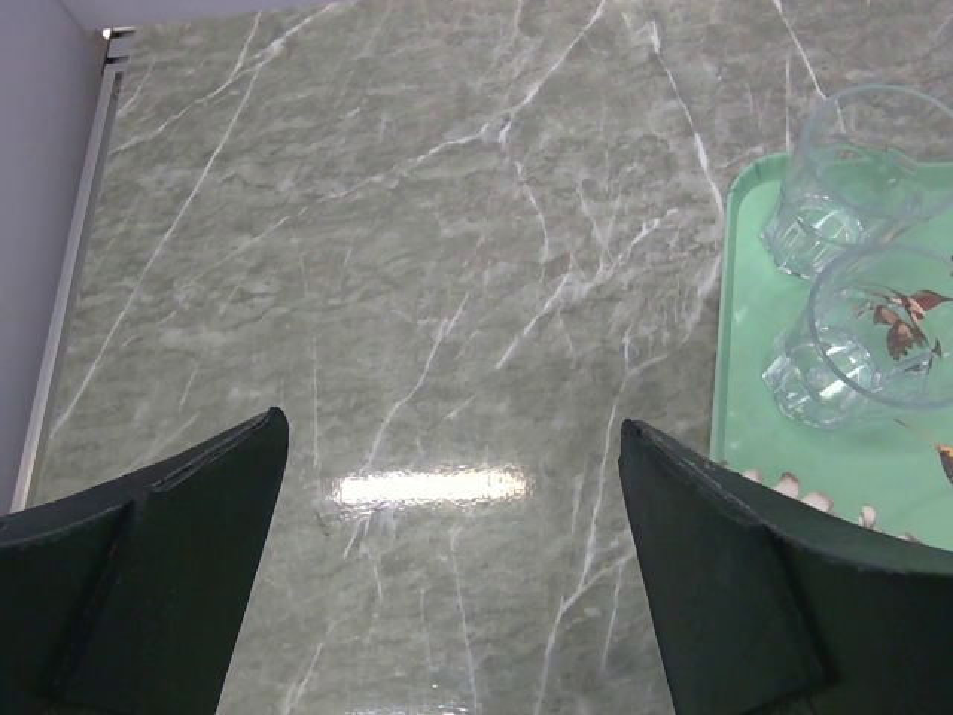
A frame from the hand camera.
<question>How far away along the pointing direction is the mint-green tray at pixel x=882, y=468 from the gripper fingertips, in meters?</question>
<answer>0.086 m</answer>
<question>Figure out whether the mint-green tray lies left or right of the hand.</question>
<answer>right</answer>
